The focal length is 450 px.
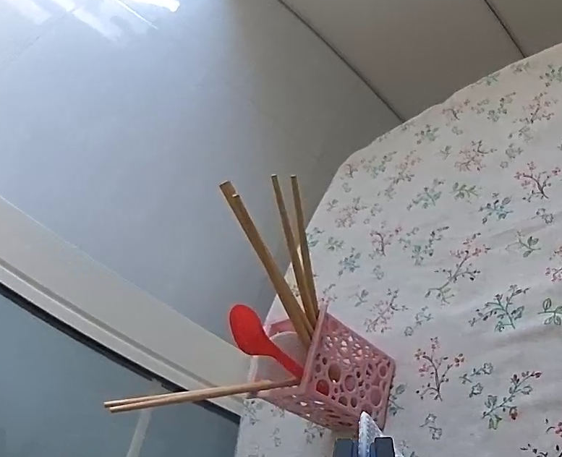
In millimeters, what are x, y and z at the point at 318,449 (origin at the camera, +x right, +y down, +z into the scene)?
(32, 211, 389)

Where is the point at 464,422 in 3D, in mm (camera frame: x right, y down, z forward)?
(136, 143, 288)

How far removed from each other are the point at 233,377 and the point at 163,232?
0.27 meters

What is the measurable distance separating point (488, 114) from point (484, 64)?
56.8 centimetres

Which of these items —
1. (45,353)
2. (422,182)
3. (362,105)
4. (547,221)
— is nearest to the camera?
(547,221)

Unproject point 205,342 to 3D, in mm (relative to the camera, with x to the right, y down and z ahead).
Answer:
(-96, 137, 533)

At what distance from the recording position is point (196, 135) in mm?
783

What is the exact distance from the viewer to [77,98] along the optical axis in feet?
2.17

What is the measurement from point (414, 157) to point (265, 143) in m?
0.37

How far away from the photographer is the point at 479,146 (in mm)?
495

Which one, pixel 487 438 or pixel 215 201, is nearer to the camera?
pixel 487 438

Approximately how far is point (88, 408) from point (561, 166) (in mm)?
560

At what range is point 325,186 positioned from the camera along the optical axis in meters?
0.94

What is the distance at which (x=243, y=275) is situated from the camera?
754 millimetres

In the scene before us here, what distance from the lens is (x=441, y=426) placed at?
0.990 ft

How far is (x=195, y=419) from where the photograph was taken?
50.4cm

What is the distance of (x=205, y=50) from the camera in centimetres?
85.3

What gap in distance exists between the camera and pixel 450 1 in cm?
88.2

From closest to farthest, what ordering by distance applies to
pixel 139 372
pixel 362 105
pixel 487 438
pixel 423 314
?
pixel 487 438, pixel 423 314, pixel 139 372, pixel 362 105

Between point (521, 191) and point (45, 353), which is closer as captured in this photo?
point (521, 191)

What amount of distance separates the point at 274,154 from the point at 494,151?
1.599 ft

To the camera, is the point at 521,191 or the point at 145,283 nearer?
the point at 521,191
